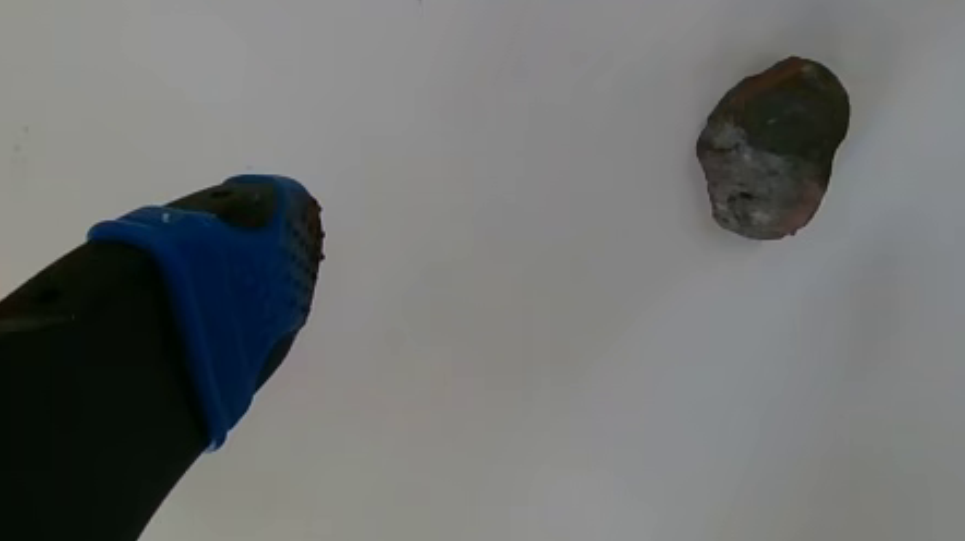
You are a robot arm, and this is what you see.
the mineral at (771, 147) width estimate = 1.9 cm
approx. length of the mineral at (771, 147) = 2.8 cm
